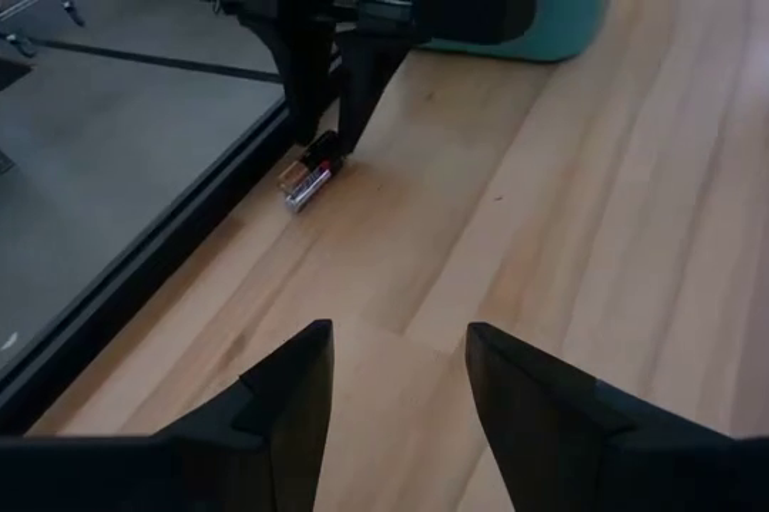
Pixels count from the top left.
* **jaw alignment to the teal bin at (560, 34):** right by 4.5 in / up by 3.6 in
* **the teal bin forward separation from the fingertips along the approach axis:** 8.5 in
